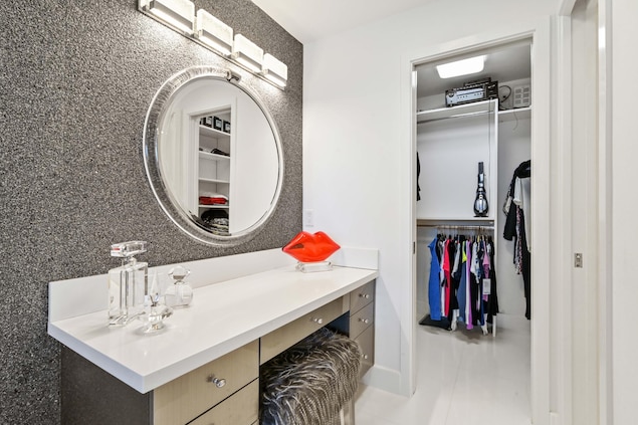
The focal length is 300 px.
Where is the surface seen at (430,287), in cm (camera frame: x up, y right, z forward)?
(-72, 107, 291)

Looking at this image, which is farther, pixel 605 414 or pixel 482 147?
pixel 482 147

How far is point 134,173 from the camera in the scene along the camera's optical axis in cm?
128

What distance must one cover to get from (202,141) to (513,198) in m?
2.70

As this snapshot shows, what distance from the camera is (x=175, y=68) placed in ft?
4.72

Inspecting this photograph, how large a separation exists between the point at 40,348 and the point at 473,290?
2908 millimetres

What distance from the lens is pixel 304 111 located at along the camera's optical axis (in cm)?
229

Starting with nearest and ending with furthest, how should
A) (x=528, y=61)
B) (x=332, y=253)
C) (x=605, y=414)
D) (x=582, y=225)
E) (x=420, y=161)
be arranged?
(x=605, y=414), (x=582, y=225), (x=332, y=253), (x=528, y=61), (x=420, y=161)

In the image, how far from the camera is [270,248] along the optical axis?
199 cm

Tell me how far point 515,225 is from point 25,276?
328 centimetres

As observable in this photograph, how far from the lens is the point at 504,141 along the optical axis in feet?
9.85

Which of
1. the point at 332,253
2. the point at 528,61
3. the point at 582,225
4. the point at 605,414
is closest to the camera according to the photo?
the point at 605,414

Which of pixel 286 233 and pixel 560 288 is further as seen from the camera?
pixel 286 233

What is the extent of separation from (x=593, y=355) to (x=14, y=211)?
2363mm

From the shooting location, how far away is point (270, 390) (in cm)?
111

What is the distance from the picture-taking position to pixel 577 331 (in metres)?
1.43

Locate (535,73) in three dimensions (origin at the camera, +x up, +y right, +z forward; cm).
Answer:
(71, 110, 155)

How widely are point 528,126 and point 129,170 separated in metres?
3.31

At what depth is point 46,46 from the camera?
40.9 inches

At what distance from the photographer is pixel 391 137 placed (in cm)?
193

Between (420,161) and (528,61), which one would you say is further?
(420,161)

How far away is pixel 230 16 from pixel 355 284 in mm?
1657

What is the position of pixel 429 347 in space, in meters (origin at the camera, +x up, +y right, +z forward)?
(-1.14, 0.93, 2.56)
